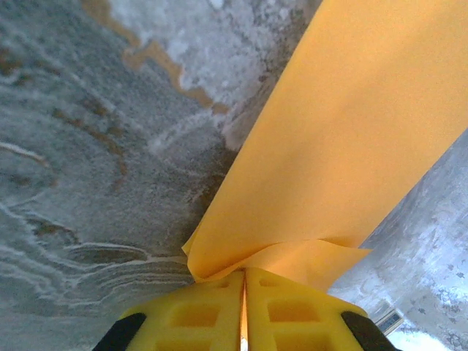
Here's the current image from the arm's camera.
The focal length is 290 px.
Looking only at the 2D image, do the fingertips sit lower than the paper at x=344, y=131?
Yes.
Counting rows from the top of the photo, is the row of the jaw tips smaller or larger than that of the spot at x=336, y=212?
The row number is larger for the jaw tips.
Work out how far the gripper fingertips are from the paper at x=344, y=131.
0.057 meters away.
